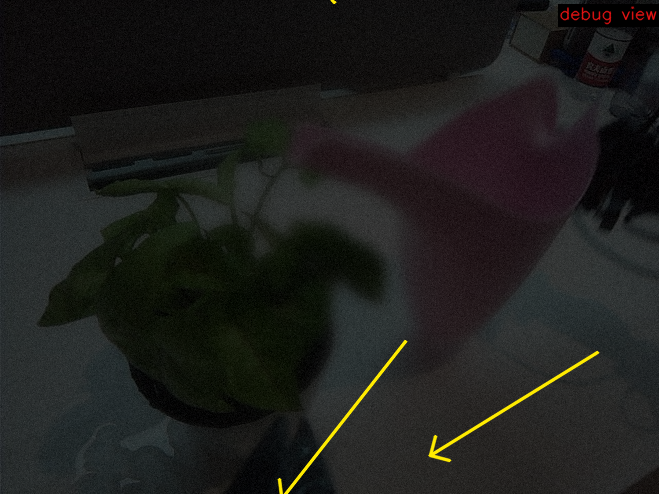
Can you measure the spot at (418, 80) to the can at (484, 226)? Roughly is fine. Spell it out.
Seventy-two centimetres
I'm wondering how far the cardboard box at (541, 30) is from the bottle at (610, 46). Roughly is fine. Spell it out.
Twenty-two centimetres
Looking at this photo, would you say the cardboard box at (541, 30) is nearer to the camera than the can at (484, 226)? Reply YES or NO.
NO
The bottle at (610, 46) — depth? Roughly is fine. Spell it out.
Eighty-seven centimetres
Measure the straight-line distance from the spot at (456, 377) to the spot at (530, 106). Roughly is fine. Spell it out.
Twenty-seven centimetres
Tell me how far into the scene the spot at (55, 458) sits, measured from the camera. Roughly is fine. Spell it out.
Thirty-eight centimetres
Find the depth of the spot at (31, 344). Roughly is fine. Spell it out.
Forty-five centimetres
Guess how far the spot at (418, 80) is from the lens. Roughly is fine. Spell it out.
Ninety-five centimetres
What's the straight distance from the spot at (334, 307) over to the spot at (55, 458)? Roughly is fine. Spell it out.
Twenty-nine centimetres
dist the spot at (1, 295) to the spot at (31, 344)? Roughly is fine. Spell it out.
Eight centimetres
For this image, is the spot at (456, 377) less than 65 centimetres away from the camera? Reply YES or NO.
YES
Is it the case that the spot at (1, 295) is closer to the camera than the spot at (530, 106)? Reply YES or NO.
NO
